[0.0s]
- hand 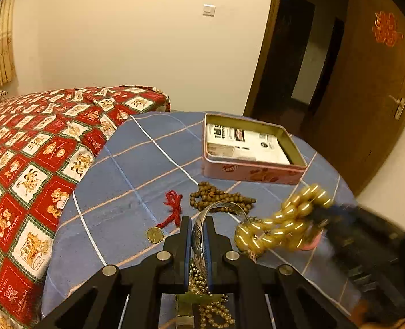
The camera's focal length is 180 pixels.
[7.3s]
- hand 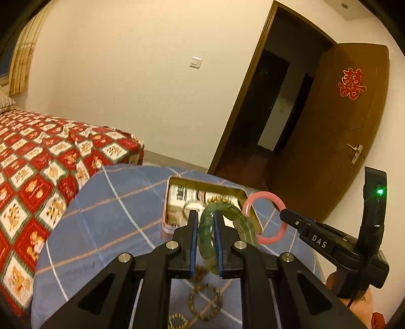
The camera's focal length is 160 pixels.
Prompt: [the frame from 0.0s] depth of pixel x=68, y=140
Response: The distance between the lens and pixel x=68, y=140 is 30.3 cm.

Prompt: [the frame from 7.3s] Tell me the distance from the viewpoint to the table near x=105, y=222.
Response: Seen from the camera, the table near x=105, y=222 lies at a depth of 23.3 cm.

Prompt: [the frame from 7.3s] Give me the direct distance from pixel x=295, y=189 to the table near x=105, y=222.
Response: In the real scene, pixel x=295, y=189 and the table near x=105, y=222 are separated by 153.9 cm, point to point.

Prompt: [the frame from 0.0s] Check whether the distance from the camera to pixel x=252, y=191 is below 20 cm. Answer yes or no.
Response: No

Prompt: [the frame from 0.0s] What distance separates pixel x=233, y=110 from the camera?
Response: The z-distance from the camera to pixel x=233, y=110 is 149.9 cm.

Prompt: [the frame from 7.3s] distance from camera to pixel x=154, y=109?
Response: The depth of pixel x=154, y=109 is 128.5 cm.

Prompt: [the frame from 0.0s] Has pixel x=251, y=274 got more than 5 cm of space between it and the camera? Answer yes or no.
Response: Yes

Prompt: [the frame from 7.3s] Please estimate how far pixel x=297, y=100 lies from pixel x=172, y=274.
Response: The Euclidean distance from pixel x=297, y=100 to pixel x=172, y=274 measures 356.6 cm.

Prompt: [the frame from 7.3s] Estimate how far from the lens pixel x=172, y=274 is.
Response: Pixel x=172, y=274 is at a depth of 6.3 cm.

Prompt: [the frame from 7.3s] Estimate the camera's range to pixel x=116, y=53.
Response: The depth of pixel x=116, y=53 is 95.7 cm.

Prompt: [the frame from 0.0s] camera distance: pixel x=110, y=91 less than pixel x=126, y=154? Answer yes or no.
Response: No

